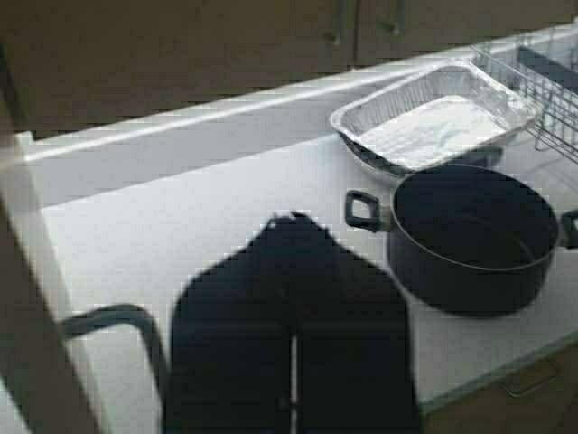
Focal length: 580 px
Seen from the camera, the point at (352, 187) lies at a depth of 37.2 inches.
